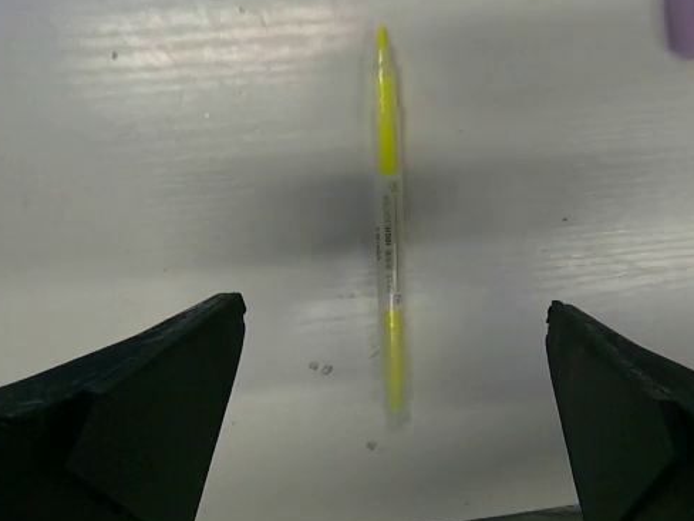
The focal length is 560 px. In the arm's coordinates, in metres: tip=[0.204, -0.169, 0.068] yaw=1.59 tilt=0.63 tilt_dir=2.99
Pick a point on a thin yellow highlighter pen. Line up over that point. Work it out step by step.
Thin yellow highlighter pen: at (390, 185)
Going straight down, the gripper lands at: (379, 258)
Gap right in the image: about 0.003 m
Gap up in the image: about 0.026 m
Image right, in the arm's axes = (cos(yaw), sin(yaw)) = (cos(1.59), sin(1.59)) = (-0.019, 1.000)
Image up, in the arm's axes = (-sin(yaw), cos(yaw)) = (-1.000, -0.019)
Move = gap right * image right + gap up * image up = 0.003 * (-0.019, 1.000) + 0.026 * (-1.000, -0.019) = (-0.026, 0.003) m
New position = tip + move = (0.204, -0.169) + (-0.026, 0.003) = (0.178, -0.166) m
Distance to move = sqrt((-0.026)^2 + 0.003^2) = 0.026 m
Lined up before the move (within 0.02 m)? 0.026 >= 0.02, so no
